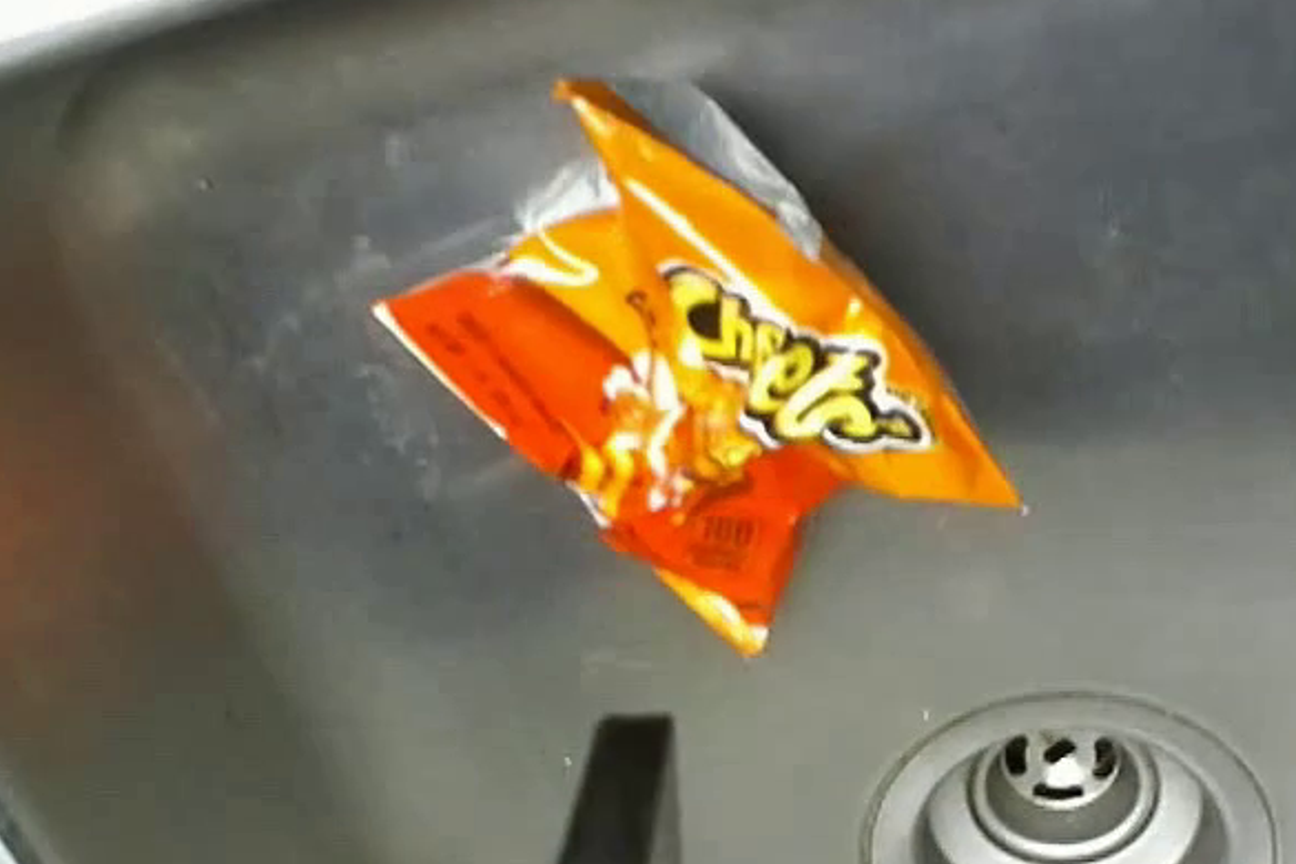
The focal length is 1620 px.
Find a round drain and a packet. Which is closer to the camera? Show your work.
Round drain: pixel (1073, 829), depth ≈ 48.9 cm
Packet: pixel (690, 364), depth ≈ 35.0 cm
Comparison: 35.0 < 48.9
Closer: packet
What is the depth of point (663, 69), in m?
0.345
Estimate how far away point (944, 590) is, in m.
0.411
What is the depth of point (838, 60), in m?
0.343
